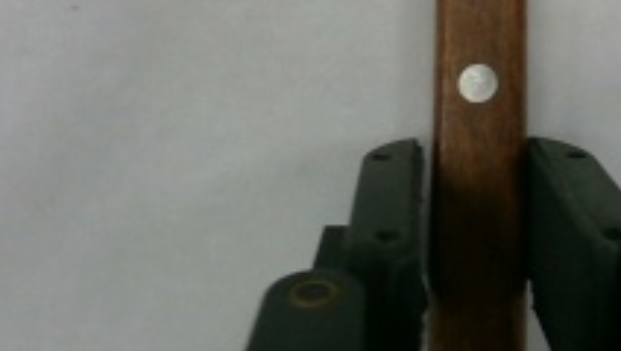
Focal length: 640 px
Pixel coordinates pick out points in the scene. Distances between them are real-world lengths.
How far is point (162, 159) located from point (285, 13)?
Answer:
0.03 m
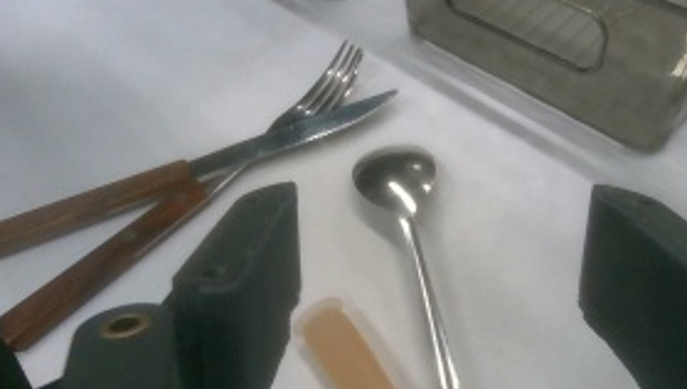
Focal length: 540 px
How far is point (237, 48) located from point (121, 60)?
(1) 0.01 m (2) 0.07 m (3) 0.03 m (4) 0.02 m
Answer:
2
